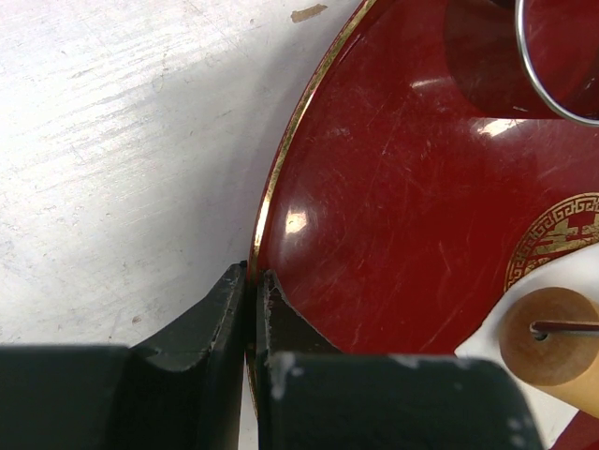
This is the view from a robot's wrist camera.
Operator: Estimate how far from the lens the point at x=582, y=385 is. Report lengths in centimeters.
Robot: It's 15.9 centimeters away.
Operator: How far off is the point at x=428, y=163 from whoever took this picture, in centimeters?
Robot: 16.3 centimeters or so.
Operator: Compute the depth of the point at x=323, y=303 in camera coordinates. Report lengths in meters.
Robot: Estimated at 0.168 meters.
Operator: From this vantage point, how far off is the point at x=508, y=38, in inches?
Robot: The point at x=508, y=38 sits about 4.9 inches away.
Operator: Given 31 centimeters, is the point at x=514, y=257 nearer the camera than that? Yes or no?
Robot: yes
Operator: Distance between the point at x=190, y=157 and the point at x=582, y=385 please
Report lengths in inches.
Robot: About 6.6 inches apart.
